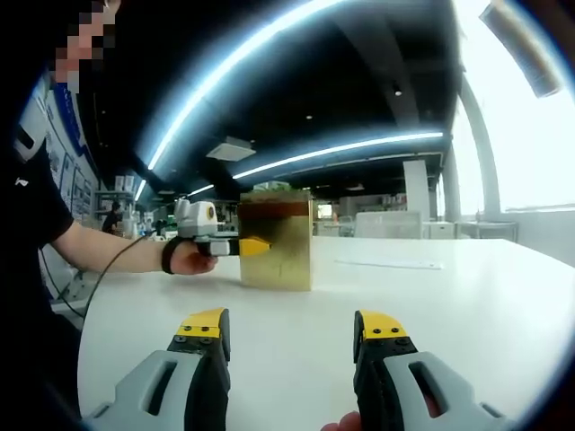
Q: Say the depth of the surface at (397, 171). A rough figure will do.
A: Close to 4961 mm.
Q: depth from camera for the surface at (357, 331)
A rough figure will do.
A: It's roughly 89 mm from the lens.
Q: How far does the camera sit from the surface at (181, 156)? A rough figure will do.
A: 3858 mm from the camera.
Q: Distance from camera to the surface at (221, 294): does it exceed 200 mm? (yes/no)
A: Yes
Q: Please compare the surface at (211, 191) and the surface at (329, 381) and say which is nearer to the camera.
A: That would be the surface at (329, 381).
